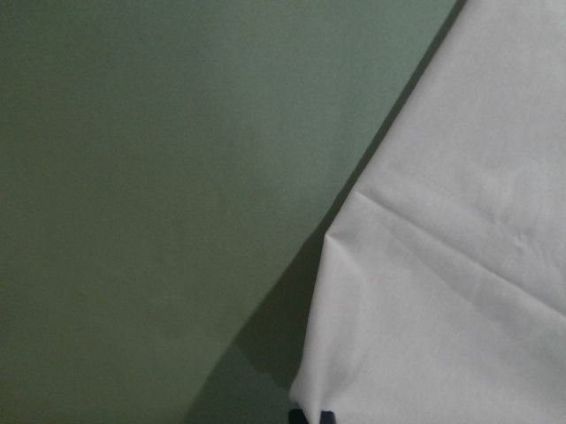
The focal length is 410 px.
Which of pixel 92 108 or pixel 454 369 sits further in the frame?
pixel 454 369

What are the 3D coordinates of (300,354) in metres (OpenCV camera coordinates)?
(0.008, 0.064, 0.188)

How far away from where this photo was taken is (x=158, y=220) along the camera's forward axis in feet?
0.586

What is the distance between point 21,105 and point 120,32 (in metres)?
0.051

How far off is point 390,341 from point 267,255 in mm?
70

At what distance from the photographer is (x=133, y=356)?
0.587 feet

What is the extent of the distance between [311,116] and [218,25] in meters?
0.056

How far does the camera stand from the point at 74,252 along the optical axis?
0.574ft

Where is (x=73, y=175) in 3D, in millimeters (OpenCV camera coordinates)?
(-89, -17, 174)

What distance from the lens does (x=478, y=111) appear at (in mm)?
194

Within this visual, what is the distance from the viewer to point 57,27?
0.562 feet

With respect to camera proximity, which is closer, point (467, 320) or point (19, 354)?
point (19, 354)

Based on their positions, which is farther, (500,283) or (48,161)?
(500,283)

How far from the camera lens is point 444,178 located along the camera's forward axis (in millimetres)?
191

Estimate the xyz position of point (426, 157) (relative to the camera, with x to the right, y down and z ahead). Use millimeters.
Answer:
(66, -26, 190)

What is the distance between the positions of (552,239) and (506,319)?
4.5 cm

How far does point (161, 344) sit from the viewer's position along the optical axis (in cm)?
18.0

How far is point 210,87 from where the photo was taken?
18.0cm

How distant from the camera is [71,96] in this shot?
173mm

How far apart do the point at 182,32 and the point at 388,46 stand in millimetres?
92

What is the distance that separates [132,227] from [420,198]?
13.0cm
